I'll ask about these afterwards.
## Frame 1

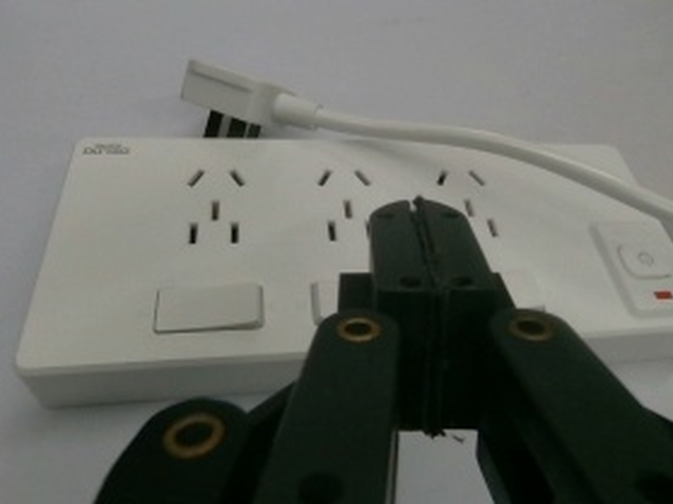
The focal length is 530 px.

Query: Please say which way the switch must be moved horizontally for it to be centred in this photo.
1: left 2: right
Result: 2
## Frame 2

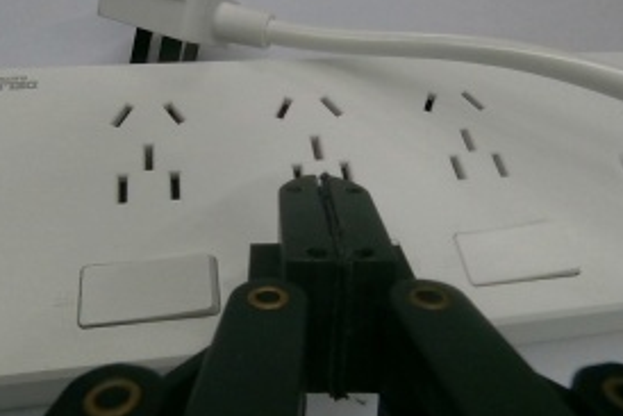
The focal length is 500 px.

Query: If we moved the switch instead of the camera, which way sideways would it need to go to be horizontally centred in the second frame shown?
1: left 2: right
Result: 2
